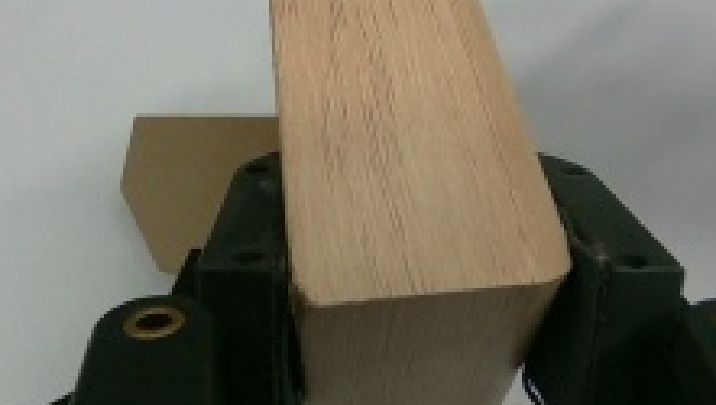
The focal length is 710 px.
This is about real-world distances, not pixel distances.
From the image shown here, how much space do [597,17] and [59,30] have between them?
211mm

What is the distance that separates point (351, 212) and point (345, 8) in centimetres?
2.7

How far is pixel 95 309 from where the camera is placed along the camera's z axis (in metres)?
0.194

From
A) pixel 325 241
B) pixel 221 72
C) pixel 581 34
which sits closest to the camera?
pixel 325 241

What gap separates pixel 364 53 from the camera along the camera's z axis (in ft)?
0.248

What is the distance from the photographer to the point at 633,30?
0.916 feet

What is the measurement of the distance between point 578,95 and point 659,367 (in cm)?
20.2

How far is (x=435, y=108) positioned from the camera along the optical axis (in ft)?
0.235

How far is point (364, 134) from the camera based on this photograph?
6.9cm

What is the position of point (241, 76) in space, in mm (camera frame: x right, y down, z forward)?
(-42, -46, 253)

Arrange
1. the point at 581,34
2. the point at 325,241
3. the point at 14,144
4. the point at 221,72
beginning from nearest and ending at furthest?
1. the point at 325,241
2. the point at 14,144
3. the point at 221,72
4. the point at 581,34

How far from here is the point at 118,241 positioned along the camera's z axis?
0.208 metres

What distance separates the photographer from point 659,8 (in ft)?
0.947

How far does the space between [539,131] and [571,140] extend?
1.1 centimetres

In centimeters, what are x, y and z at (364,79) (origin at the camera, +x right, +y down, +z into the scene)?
(0.1, -1.3, 7.4)

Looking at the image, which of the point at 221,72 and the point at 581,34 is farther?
the point at 581,34

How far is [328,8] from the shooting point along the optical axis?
80 mm

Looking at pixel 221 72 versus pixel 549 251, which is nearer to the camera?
pixel 549 251

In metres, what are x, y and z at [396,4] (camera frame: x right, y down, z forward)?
(0.004, -0.023, 0.080)

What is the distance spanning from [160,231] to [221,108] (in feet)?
0.189

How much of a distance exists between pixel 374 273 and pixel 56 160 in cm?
19.3

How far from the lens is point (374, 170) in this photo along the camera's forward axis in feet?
0.220
